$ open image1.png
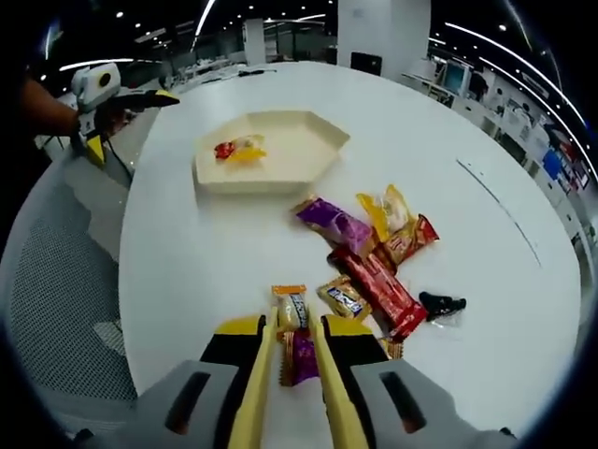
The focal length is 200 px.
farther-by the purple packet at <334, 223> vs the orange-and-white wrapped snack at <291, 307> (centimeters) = 3.7
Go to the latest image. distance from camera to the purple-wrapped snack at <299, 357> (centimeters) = 10.8
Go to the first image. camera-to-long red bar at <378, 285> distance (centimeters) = 13.9
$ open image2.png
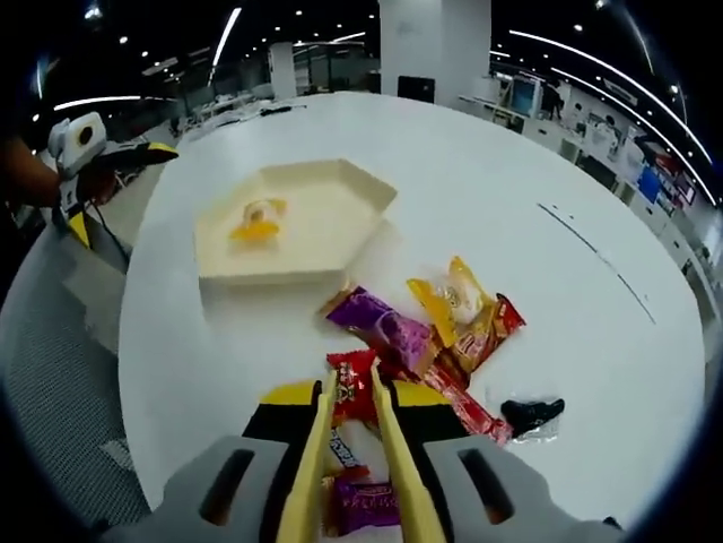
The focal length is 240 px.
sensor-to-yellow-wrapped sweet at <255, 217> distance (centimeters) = 21.3
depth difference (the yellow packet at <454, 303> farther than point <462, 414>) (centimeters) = 4.0
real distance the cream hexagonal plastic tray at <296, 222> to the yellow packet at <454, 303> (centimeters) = 17.9
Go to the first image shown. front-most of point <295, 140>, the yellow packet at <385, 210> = yellow packet at <385, 210>
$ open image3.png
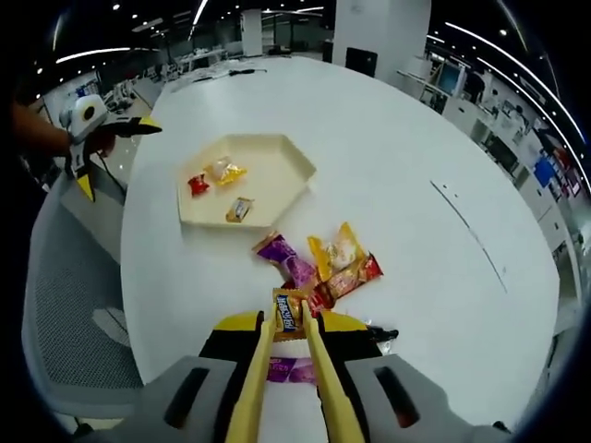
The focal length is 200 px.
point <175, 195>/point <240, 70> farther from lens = point <240, 70>
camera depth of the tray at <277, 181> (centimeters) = 29.6
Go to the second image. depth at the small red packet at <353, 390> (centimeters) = 12.9
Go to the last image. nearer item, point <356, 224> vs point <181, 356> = point <181, 356>
